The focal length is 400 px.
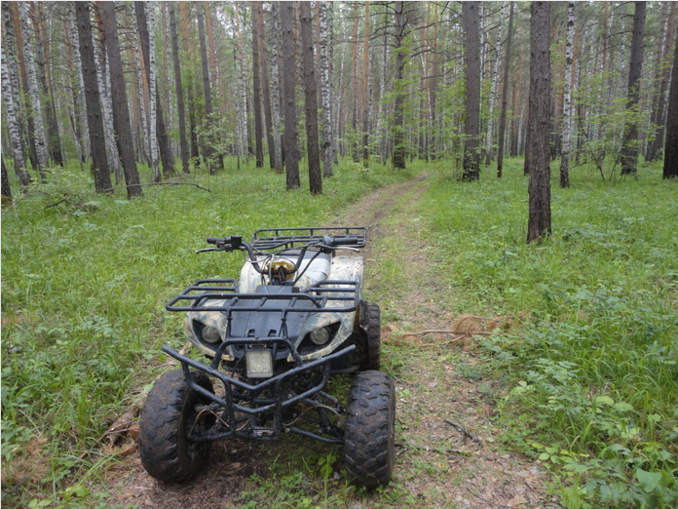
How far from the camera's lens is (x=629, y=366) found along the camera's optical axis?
3207 mm

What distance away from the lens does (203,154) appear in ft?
84.6

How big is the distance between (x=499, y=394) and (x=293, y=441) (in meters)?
1.79

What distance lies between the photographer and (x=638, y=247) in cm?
620

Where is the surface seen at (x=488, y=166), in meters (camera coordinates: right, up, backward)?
(9.75, 5.75, -25.91)

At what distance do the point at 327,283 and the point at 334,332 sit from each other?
46cm

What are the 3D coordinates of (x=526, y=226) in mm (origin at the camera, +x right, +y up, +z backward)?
(3820, 566, -8094)

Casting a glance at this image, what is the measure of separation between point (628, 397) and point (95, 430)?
13.0 ft

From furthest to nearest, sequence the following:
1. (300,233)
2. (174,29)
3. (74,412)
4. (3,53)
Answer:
(174,29), (3,53), (300,233), (74,412)

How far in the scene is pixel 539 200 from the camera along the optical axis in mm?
7008

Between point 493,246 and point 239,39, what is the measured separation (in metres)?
24.2

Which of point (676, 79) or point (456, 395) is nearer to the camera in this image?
point (456, 395)

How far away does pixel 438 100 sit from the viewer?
23.0 meters

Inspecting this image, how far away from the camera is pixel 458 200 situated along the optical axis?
1224cm

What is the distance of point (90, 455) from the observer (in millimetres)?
2787

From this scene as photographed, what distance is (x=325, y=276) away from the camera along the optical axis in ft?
11.2

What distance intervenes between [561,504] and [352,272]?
224 centimetres

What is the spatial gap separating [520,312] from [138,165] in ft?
112

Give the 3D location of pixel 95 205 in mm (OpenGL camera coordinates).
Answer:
(-5645, 1142, -9227)

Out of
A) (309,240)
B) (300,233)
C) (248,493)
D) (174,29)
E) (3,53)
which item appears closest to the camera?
(248,493)

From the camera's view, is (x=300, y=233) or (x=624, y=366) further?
(x=300, y=233)

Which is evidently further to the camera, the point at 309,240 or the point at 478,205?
the point at 478,205

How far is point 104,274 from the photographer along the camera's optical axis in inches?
218
